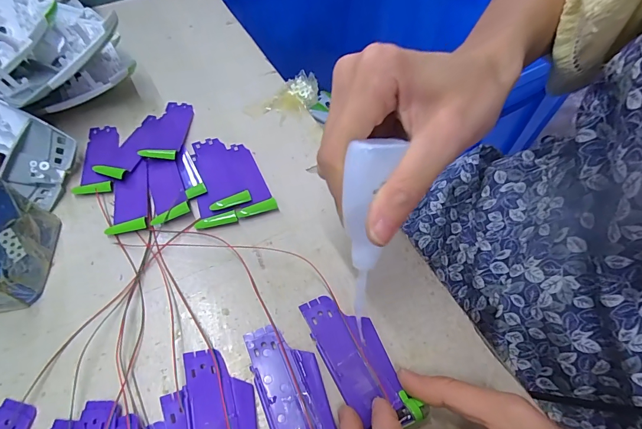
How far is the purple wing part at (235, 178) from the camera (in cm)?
28.2
